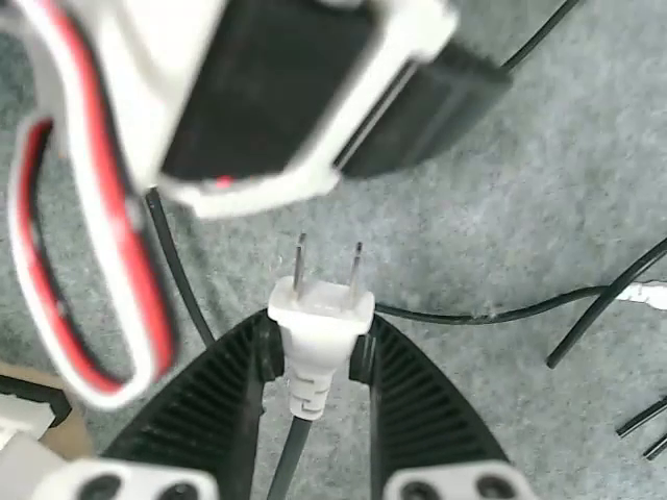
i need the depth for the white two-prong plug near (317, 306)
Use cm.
~11.3 cm
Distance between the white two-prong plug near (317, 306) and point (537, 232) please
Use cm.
~13.9 cm
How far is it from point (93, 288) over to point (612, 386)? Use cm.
~26.5 cm
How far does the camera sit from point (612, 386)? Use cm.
~25.2 cm
